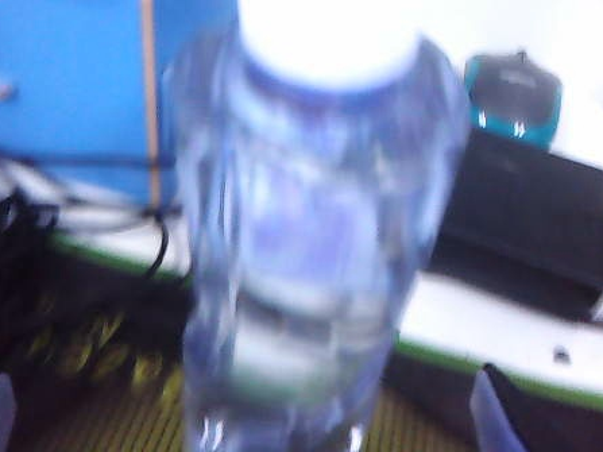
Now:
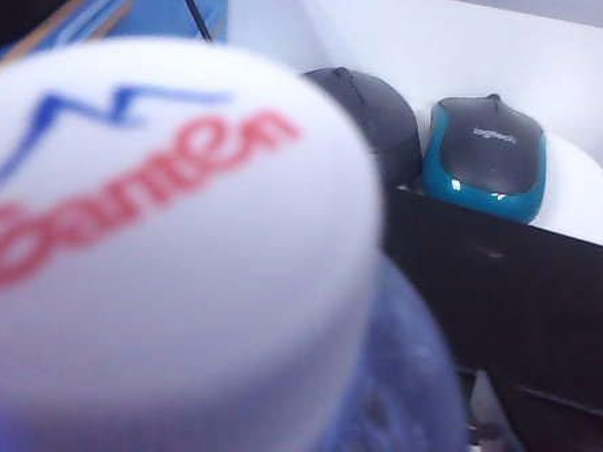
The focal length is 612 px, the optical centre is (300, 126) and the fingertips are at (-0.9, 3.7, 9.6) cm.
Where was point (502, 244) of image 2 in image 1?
[516, 160]
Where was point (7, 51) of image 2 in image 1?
out of view
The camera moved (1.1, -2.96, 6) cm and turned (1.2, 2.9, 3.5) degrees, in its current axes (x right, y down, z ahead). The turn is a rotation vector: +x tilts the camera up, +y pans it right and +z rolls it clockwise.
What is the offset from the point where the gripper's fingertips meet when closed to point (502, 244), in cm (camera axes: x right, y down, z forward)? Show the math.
In image 1: (516, 160)
Lens distortion: small
Corrected for the turn = (516, 160) rotated by (-1.2, -2.9, -3.5) degrees = (484, 160)
Parallax in y = 160 - 244 = -84 px
Pixels from centre = 160 - 126 = 34 px
Depth = (focal length * move down - pixels from centre * move ahead) / parallax = (612 * (-2.96) - 34 * 6) / (-84) = (-1811.52 - 204) / (-84) = -2015.52 / (-84) = 24.0 cm
Right of the camera = (x - centre x) * depth / focal length = (502 - 300) * 24.0 / 612 = 7.9 cm
Down from the camera = (y - centre y) * depth / focal length = (244 - 126) * 24.0 / 612 = 4.6 cm
From the fingertips = (right, down, depth) - fingertips = (7.9, 4.6, 24.0) - (-0.9, 3.7, 9.6) = (8.8, 0.9, 14.4) cm
Is that point where the fingertips would close? no
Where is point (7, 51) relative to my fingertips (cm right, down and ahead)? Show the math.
In image 1: out of view, so can't triangulate
Estimated depth: about 16.8 cm
Right of the camera = (x - centre x) * depth / focal length = (7 - 300) * 16.8 / 612 = -8.0 cm
Down from the camera = (y - centre y) * depth / focal length = (51 - 126) * 16.8 / 612 = -2.1 cm
From the fingertips = (right, down, depth) - fingertips = (-8.0, -2.1, 16.8) - (-0.9, 3.7, 9.6) = (-7.1, -5.8, 7.2) cm
Is that point where the fingertips would close? no
